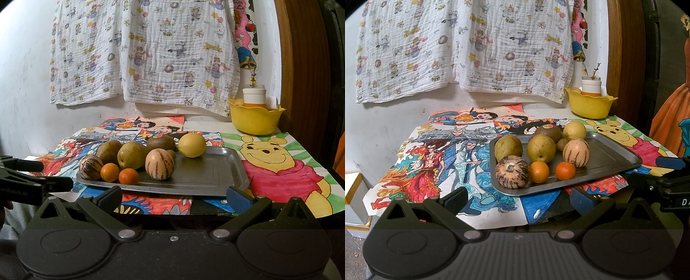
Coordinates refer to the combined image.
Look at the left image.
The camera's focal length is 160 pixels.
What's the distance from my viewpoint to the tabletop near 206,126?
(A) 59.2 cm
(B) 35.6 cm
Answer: (A)
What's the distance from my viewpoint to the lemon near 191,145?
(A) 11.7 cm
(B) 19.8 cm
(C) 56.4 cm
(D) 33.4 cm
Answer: (D)
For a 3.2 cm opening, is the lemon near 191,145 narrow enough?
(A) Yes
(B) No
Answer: (B)
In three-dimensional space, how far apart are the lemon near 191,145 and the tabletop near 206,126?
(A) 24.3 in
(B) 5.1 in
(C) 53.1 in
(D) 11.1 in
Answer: (D)
